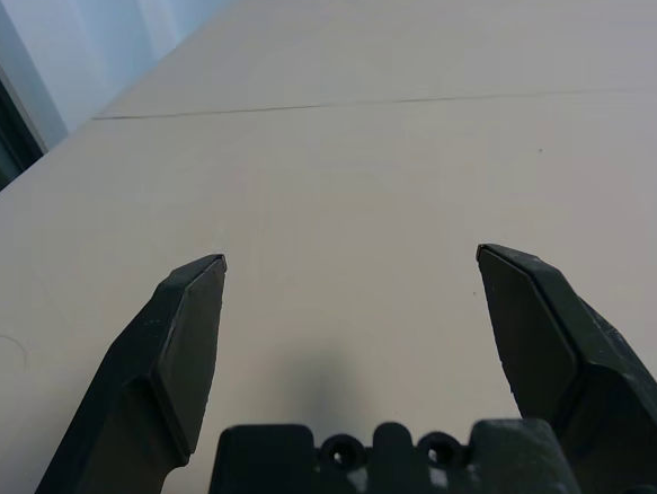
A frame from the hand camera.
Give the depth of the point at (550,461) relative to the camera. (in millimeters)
Approximately 59mm.
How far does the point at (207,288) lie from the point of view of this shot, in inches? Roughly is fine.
Somewhere near 4in.
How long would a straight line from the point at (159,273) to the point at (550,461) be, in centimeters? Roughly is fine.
21cm
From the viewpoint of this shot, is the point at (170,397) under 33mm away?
no
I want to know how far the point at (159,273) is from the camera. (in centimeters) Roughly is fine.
The camera is 24cm from the point at (159,273).
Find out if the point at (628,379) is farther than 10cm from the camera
no
